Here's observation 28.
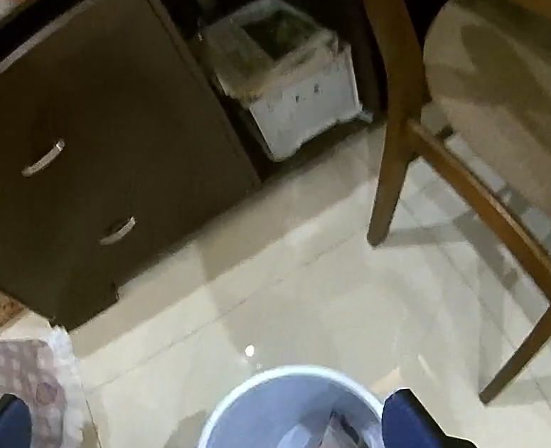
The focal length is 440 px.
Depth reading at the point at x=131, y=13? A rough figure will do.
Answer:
Its depth is about 52 centimetres.
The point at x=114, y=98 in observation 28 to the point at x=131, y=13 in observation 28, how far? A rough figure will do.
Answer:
About 14 centimetres.
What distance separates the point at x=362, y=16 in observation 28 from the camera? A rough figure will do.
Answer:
About 74 centimetres.
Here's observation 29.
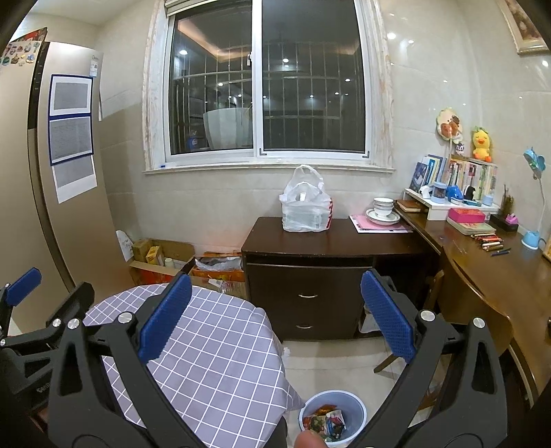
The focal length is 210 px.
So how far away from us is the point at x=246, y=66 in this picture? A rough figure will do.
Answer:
The point at x=246, y=66 sits about 111 centimetres away.
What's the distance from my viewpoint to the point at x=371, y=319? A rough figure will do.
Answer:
It's roughly 98 centimetres from the lens.
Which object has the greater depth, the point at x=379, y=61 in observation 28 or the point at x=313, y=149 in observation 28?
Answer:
My answer is the point at x=313, y=149 in observation 28.
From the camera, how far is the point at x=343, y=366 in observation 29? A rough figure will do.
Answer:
Estimated at 89 centimetres.
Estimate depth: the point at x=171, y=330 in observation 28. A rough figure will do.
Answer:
Looks like 87 centimetres.
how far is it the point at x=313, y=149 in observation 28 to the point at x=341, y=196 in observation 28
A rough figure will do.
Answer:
Looks like 12 centimetres.
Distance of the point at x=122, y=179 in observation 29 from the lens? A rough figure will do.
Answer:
Looks like 133 centimetres.
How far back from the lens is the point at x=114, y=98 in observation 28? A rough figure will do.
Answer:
Maybe 61 centimetres.
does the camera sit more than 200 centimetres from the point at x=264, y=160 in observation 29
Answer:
No.
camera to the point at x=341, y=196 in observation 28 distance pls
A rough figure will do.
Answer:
I'd estimate 93 centimetres.
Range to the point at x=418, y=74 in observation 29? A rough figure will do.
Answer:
The camera is 85 centimetres from the point at x=418, y=74 in observation 29.
